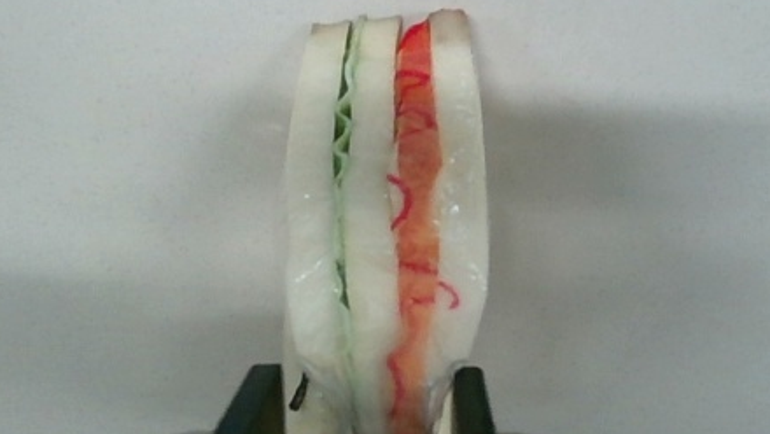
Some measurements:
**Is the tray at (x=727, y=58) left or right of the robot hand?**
I'm going with right.

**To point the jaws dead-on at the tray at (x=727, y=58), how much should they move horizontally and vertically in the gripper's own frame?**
Move 10.6 centimeters right and 8.2 centimeters up.

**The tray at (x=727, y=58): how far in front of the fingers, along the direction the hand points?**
About 5.5 centimeters.

